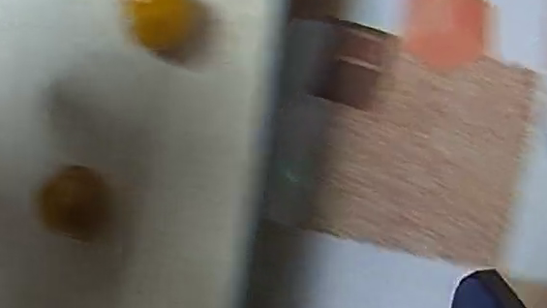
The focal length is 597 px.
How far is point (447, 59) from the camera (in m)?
0.173
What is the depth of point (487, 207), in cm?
16.5
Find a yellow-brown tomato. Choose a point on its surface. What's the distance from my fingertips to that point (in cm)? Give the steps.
Where the fingertips would meet: pixel (204, 272), depth ≈ 12.9 cm
Yellow-brown tomato: pixel (75, 201), depth ≈ 17.2 cm
Forward = object depth - fingertip depth = 17.2 - 12.9 = 4.3 cm
Right of the fingertips ≈ -3.8 cm
Down from the fingertips ≈ -0.9 cm
Straight-line distance = √(forward² + right² + down²) = √(4.3² + (-3.8)² + (-0.9)²) = 5.8 cm
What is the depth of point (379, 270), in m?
0.170
